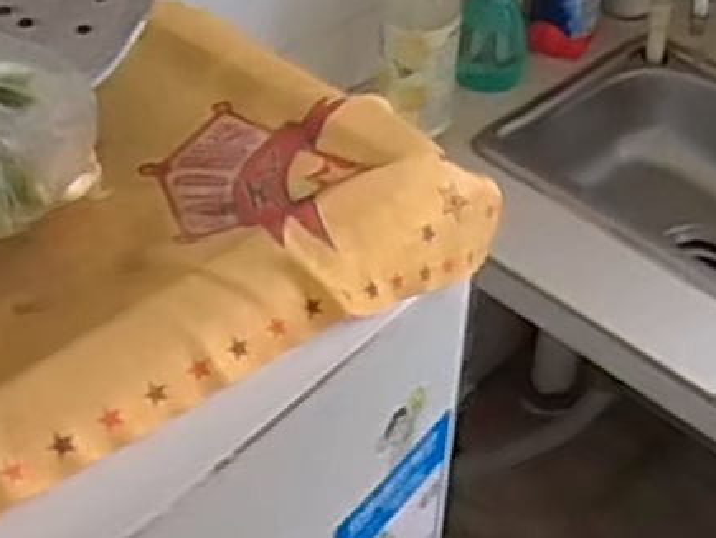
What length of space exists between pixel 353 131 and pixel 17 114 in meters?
0.176

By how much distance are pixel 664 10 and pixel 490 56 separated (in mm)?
224

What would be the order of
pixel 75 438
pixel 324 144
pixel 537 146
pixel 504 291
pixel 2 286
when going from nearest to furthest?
1. pixel 75 438
2. pixel 2 286
3. pixel 324 144
4. pixel 504 291
5. pixel 537 146

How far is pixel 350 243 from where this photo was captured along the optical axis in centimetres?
46.2

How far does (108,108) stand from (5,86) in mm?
162

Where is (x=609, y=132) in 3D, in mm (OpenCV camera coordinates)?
(303, -164, 1407)

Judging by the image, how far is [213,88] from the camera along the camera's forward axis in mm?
551

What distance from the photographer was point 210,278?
16.98 inches

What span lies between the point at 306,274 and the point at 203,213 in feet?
0.201

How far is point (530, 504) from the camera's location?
6.214 feet

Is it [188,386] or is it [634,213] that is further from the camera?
[634,213]

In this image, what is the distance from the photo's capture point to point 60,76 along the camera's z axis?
0.401 m

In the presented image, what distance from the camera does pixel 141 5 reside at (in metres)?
0.483

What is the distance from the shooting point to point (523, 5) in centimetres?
133.5

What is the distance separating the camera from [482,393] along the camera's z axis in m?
1.961

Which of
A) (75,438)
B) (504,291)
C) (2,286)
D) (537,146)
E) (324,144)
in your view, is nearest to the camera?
(75,438)

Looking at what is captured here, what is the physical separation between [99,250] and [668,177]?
1042mm

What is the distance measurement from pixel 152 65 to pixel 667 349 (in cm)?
62.1

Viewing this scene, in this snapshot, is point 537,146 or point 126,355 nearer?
point 126,355

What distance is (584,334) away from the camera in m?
1.074

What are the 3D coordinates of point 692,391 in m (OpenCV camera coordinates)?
(0.292, 0.108, 1.020)

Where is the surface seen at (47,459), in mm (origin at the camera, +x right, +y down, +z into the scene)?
(-98, 60, 380)

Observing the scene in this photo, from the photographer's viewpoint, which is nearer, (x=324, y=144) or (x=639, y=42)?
(x=324, y=144)
